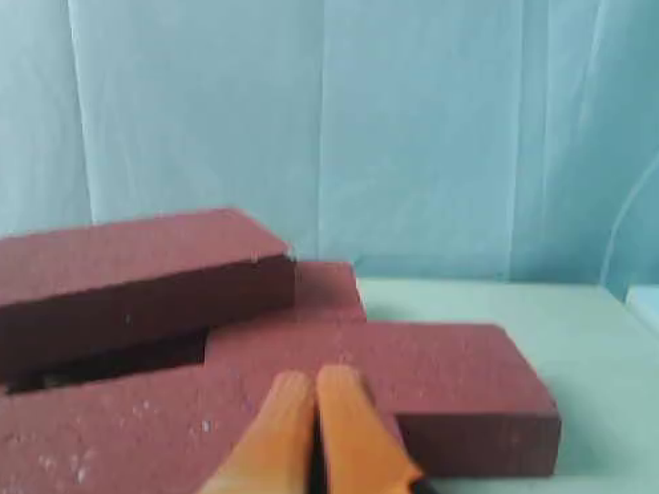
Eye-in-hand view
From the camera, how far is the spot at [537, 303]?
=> 69.2 cm, roughly.
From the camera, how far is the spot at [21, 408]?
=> 39.3 cm, roughly.
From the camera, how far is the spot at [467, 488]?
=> 43.0 cm, roughly.
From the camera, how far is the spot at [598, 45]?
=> 67.7 cm, roughly.
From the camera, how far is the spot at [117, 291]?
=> 44.3 cm, roughly.
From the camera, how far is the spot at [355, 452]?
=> 8.7 cm, roughly.
